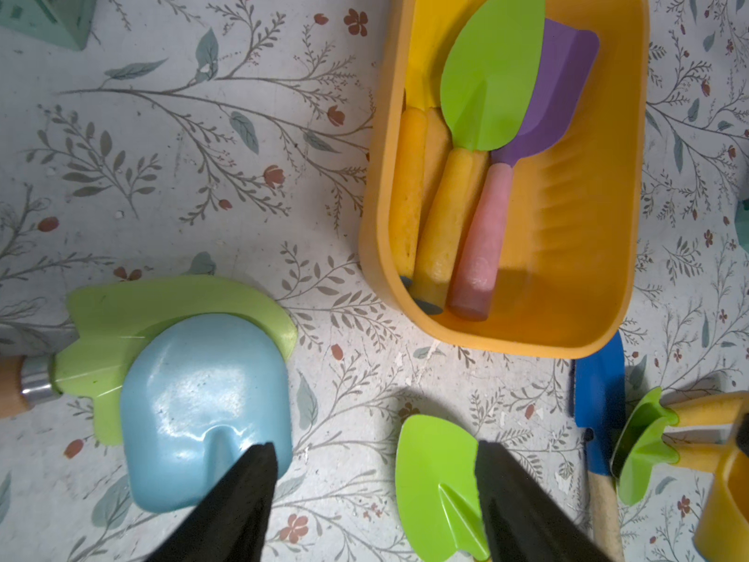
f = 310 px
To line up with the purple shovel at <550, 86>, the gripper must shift right.
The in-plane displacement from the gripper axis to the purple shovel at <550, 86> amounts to 129 millimetres right and 103 millimetres up.
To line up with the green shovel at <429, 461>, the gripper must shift right.
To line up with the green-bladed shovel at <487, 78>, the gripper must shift right.
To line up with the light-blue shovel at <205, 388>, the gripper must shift left.
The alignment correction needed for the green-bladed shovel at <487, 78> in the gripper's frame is 77 millimetres right and 106 millimetres up.
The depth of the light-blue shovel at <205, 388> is 154 millimetres.
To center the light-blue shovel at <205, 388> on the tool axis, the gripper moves 81 millimetres left and 26 millimetres down.
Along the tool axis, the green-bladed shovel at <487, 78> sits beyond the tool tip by 179 millimetres.
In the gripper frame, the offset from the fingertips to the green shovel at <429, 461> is 37 millimetres right, 96 millimetres down and 66 millimetres forward.
